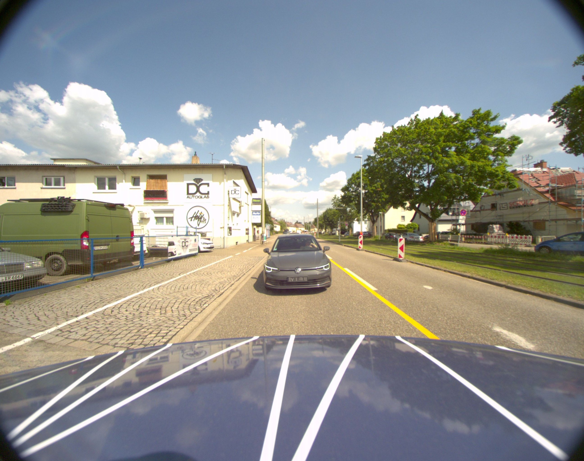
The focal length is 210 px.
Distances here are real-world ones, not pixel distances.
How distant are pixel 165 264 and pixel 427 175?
30.0 metres

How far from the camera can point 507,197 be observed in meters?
28.0

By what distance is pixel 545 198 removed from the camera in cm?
2377

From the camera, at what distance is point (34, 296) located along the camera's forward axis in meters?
4.65

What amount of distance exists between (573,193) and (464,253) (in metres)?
20.5

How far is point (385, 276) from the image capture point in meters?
7.27

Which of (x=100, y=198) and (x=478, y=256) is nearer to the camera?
(x=478, y=256)

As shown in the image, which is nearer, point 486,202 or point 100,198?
point 100,198

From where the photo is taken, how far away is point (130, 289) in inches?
225

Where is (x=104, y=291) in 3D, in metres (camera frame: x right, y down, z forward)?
(-5.16, 1.61, 5.61)

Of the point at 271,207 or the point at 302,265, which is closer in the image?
the point at 302,265

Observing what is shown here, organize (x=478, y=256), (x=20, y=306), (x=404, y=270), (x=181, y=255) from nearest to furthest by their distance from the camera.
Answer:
(x=20, y=306) → (x=404, y=270) → (x=181, y=255) → (x=478, y=256)

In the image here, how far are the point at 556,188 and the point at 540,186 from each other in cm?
199

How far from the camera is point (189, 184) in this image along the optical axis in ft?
58.6

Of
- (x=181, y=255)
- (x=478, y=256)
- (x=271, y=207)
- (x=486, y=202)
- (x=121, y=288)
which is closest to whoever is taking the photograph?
(x=121, y=288)

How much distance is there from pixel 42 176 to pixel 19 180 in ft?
6.63

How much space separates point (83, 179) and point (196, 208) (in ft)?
33.5

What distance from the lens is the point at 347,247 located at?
20843 mm

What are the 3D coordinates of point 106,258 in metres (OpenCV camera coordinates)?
(-5.92, 0.80, 6.52)

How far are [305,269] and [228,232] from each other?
14560 millimetres

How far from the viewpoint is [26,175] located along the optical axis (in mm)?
17932

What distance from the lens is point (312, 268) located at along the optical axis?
4.98 m

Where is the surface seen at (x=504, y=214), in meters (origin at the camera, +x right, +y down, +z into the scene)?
(29.28, -2.48, 28.38)
